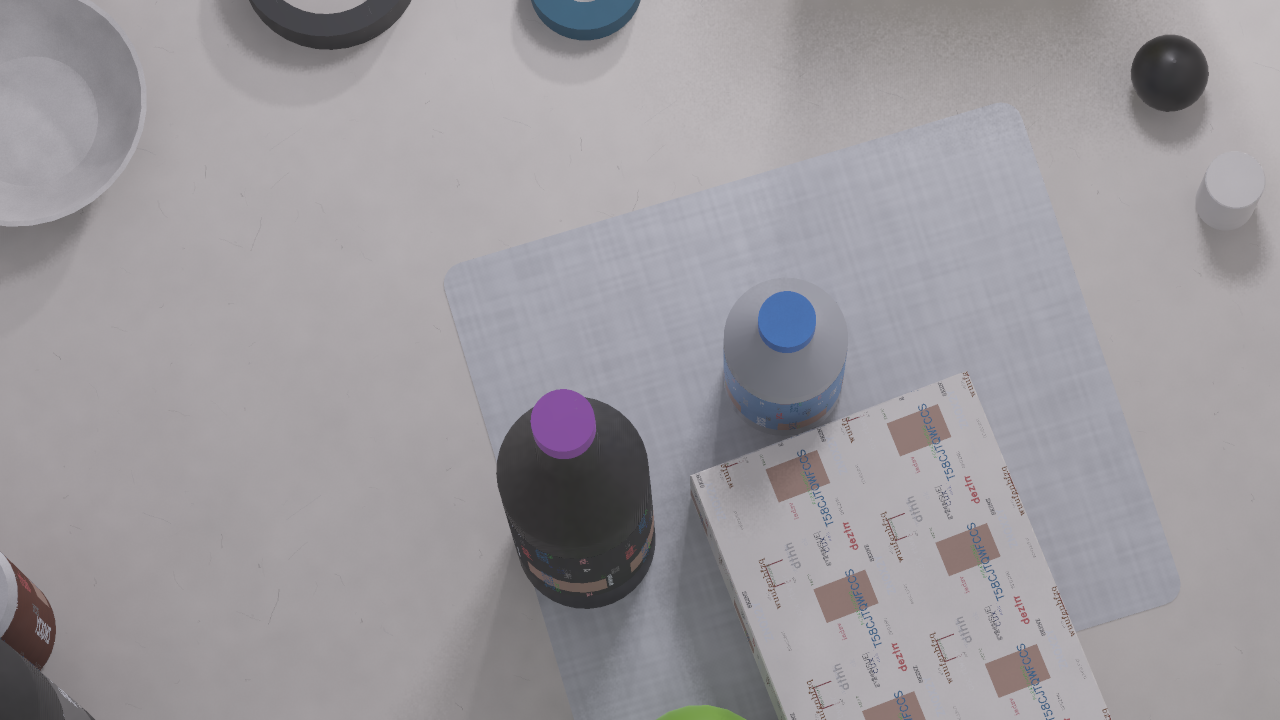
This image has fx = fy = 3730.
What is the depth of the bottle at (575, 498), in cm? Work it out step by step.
Real size ≈ 7.3 cm
Endpoints: (507, 517), (649, 479)
Size in pixels = sqrt((649 - 507)^2 + (517 - 479)^2) = 147 px
Distance = focal length * real size / size in pixels = 3730 * 7.3 / 147 = 185.2 cm
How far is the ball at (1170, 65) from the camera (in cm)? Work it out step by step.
Real size ≈ 4.2 cm
Endpoints: (1170, 34), (1170, 111)
Size in pixels = 111 - 34 = 77 px
Distance = focal length * real size / size in pixels = 3730 * 4.2 / 77 = 203.5 cm
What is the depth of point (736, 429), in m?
2.045
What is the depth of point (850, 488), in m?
1.978
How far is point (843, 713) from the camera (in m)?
1.950
